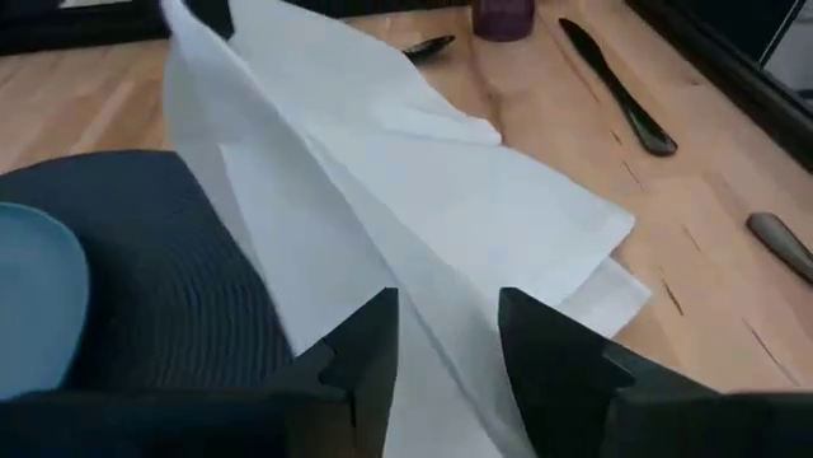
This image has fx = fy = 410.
**Question:** Does dragging the dark utensil at (658, 144) rightward take it away from the middle of the image?
**Answer:** Yes.

**Question:** From the camera's view, is it untrue that the spoon at (427, 48) is not to the right of the dark utensil at (658, 144)?
**Answer:** No.

